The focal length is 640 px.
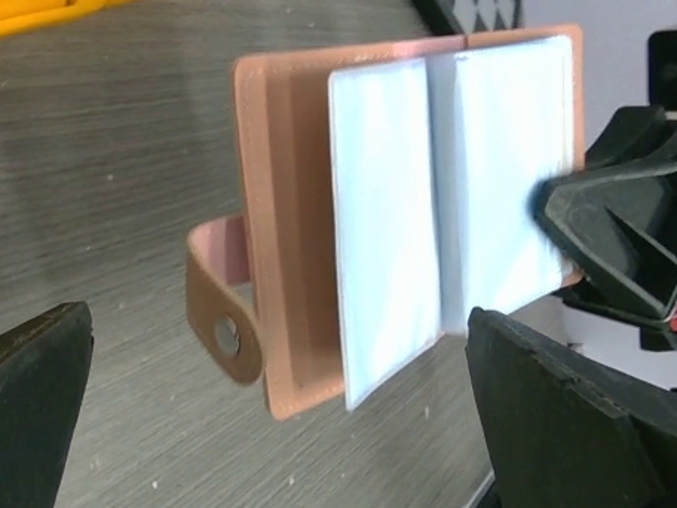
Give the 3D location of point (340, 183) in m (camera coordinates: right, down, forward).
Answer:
(0.000, -0.018, 0.165)

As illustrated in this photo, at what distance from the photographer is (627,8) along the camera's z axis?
679 millimetres

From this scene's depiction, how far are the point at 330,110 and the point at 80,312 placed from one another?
0.251 ft

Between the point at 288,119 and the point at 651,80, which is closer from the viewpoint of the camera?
the point at 288,119

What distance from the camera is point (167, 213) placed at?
0.281 metres

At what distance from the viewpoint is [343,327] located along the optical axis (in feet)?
0.574

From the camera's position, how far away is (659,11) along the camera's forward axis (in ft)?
2.183

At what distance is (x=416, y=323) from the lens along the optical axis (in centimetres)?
20.5

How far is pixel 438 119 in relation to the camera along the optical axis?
0.203 metres

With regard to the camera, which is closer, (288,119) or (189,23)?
(288,119)

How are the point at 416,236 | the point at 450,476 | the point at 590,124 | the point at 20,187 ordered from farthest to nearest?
the point at 590,124 → the point at 450,476 → the point at 20,187 → the point at 416,236

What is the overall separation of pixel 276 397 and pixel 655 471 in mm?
121

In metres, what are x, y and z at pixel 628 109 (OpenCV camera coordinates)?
(0.140, -0.070, 0.320)

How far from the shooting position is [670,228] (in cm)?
28.1

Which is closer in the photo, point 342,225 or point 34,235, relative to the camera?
point 342,225

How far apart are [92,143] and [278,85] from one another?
4.79 inches

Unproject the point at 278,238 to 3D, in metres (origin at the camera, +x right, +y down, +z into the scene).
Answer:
(-0.016, -0.004, 0.170)

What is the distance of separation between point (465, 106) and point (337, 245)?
68 mm

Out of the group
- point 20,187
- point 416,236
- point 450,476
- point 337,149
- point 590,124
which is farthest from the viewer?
point 590,124

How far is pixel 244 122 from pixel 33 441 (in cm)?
8.8

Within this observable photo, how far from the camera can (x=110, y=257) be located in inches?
10.05

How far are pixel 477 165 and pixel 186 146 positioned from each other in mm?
143

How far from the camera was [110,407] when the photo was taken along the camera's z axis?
252mm
